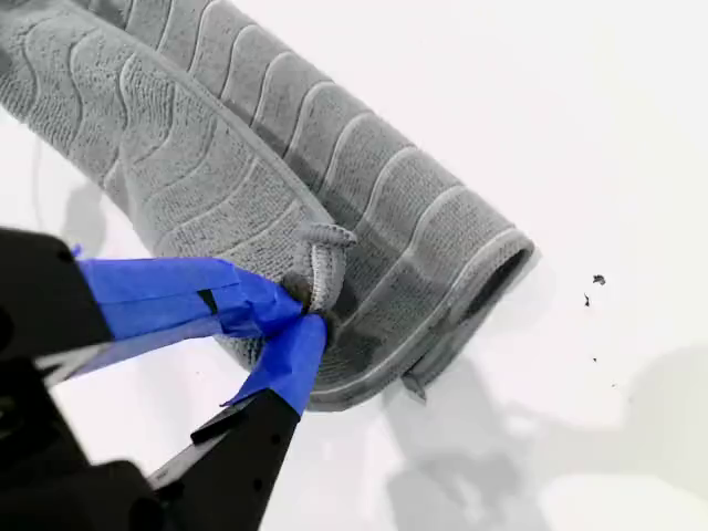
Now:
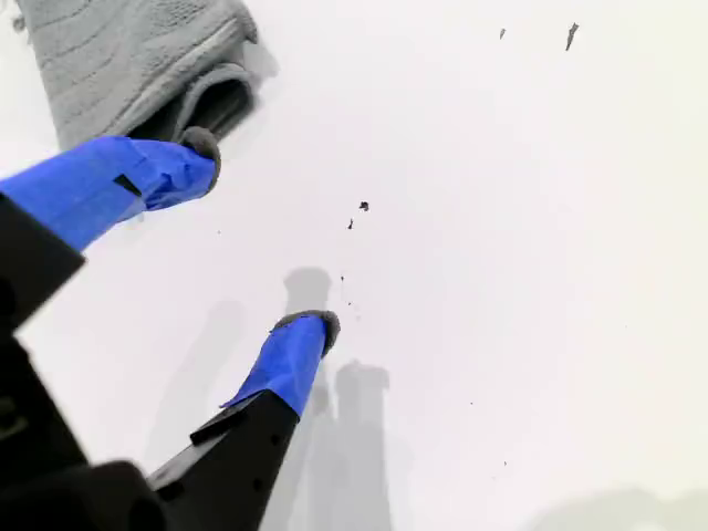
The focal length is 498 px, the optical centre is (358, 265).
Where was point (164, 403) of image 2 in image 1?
[421, 507]
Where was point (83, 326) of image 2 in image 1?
[306, 438]
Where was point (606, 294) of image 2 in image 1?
out of view
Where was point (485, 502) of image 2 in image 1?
out of view
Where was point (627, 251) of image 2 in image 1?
out of view
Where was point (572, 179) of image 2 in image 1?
out of view
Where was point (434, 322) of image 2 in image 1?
out of view
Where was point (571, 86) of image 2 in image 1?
out of view
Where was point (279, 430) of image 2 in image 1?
on the gripper
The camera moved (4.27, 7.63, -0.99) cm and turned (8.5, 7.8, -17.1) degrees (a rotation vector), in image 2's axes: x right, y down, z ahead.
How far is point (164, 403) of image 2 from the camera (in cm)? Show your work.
Same point in image 1: (421, 507)
Lens distortion: small
With the camera's turn undone = (421, 507) rotated by (-8.5, -7.8, 17.1) degrees = (264, 604)
Parallax in y = 604 - 403 = 201 px
Pixels from centre = 604 - 265 = 339 px
Depth = (focal length * move down - pixels from centre * move ahead) / parallax = (498 * 7.63 - 339 * (-0.99)) / 201 = (3799.74 - (-335.61)) / 201 = 4135.35 / 201 = 20.6 cm
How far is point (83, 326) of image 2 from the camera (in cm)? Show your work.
Same point in image 1: (306, 438)
Lens distortion: small
With the camera's turn undone = (306, 438) rotated by (-8.5, -7.8, 17.1) degrees = (166, 496)
Parallax in y = 496 - 326 = 170 px
Pixels from centre = 496 - 265 = 231 px
Depth = (focal length * move down - pixels from centre * move ahead) / parallax = (498 * 7.63 - 231 * (-0.99)) / 170 = (3799.74 - (-228.69)) / 170 = 4028.43 / 170 = 23.7 cm
